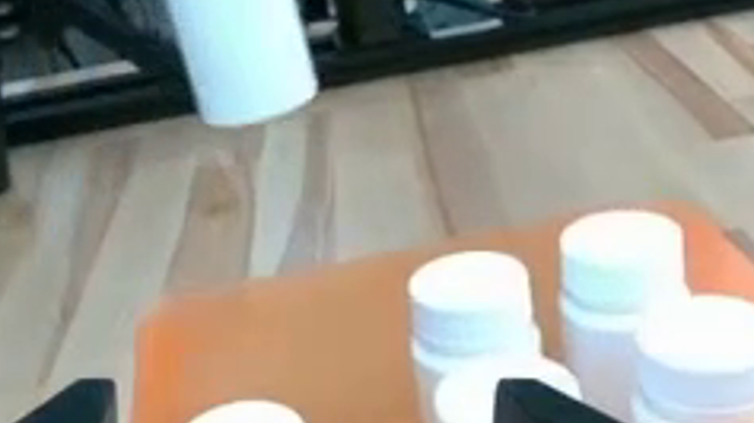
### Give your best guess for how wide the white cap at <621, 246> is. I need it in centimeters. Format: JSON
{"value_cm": 3.1}

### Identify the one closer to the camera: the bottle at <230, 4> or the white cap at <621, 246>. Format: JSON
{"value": "white cap"}

